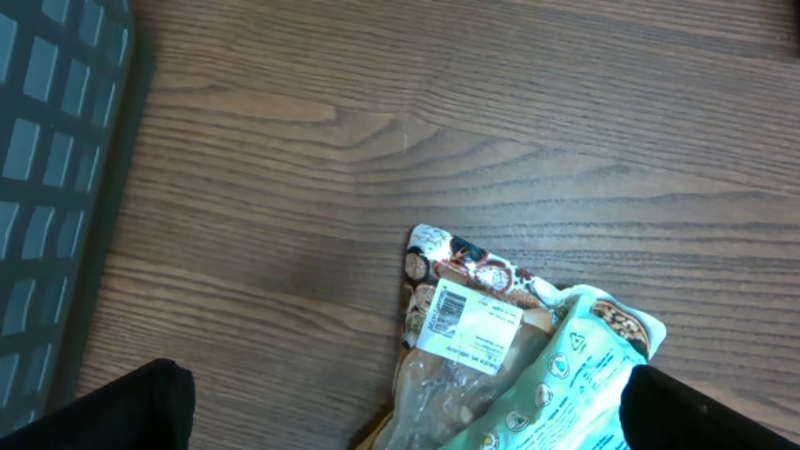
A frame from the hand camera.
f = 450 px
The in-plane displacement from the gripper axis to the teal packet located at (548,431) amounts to 7.3 centimeters to the right and 11.6 centimeters down.
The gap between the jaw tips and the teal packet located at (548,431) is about 16.0 centimeters.
